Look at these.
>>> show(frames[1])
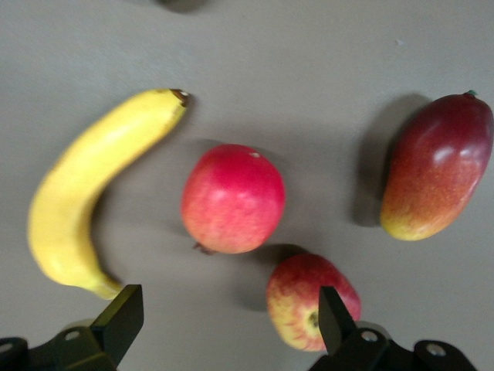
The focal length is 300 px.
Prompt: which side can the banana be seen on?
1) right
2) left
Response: 2

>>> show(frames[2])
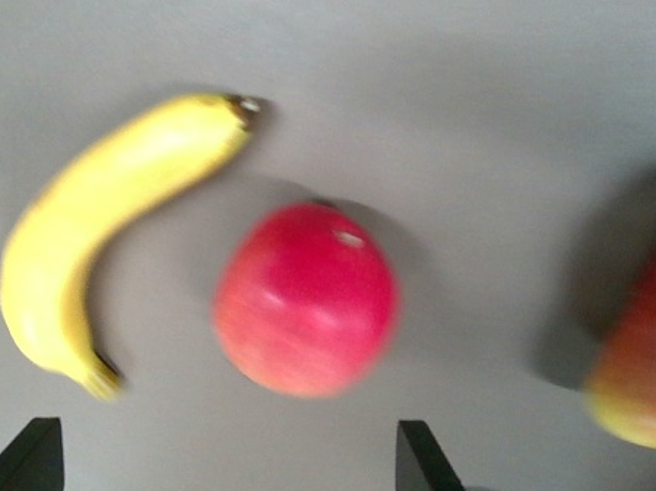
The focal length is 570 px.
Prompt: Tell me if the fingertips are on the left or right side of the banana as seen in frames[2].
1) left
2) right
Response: 2

